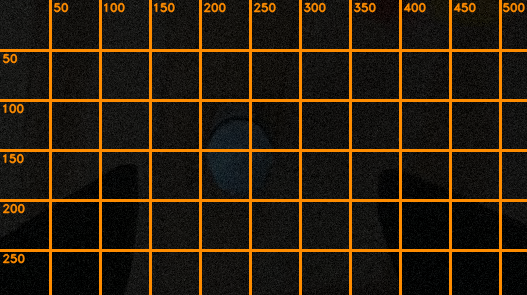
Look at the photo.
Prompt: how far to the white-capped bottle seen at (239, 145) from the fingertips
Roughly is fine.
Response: 2 centimeters

